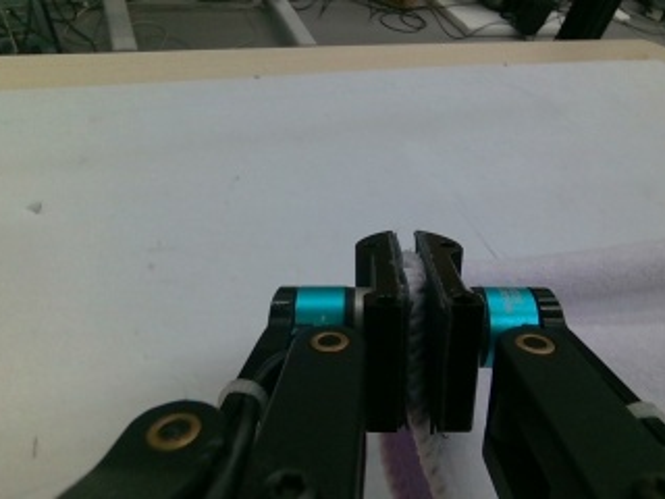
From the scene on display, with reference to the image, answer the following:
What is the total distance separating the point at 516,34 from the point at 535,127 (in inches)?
80.31

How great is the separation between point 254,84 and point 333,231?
12.7 cm

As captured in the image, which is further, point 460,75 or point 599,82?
point 599,82

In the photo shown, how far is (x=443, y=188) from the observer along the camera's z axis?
0.240 meters

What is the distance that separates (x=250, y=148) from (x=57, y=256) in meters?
0.103

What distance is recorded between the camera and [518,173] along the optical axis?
0.850 feet

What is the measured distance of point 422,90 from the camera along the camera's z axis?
30.5 centimetres

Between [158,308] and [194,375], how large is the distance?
0.102ft

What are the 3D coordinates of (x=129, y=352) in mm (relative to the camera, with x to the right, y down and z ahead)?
(-69, 35, 159)

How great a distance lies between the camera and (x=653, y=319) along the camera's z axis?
199mm

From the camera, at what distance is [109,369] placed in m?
0.154

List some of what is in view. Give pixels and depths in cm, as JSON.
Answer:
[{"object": "towel", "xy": [420, 344], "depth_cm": 8.9}]

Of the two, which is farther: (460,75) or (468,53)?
(468,53)

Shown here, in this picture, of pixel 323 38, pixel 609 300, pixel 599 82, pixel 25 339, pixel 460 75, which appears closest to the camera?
pixel 25 339

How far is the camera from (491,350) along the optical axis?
0.079 m

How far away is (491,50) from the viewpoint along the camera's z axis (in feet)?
1.354

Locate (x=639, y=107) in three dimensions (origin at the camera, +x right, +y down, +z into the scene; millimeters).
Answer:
(243, -113, 340)

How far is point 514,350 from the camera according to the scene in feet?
0.222
